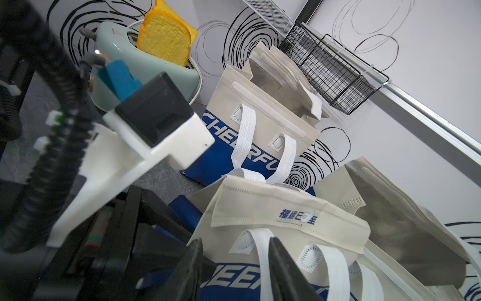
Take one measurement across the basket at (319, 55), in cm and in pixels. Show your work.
Real size ≈ 34.6 cm
Edges: (285, 38), (368, 97)
Size in the image = √((368 - 285)² + (97 - 38)²) = 102 px
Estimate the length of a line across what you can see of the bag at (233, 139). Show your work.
Real size ≈ 18.1 cm
Edges: (202, 116), (286, 178)
Size in the image = √((286 - 202)² + (178 - 116)²) = 104 px
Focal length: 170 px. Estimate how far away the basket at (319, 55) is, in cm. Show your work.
Depth = focal length · real size / size in the image = 170 · 34.6 / 102 = 57.7 cm
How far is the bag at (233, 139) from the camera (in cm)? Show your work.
Depth = focal length · real size / size in the image = 170 · 18.1 / 104 = 29.6 cm
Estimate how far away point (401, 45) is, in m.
0.478
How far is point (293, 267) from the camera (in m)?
0.070
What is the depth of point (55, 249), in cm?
7.8
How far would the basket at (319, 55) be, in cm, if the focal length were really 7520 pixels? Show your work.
Depth = focal length · real size / size in the image = 7520 · 34.6 / 102 = 2550.9 cm
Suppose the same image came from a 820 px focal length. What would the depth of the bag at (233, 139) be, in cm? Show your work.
Depth = focal length · real size / size in the image = 820 · 18.1 / 104 = 142.7 cm
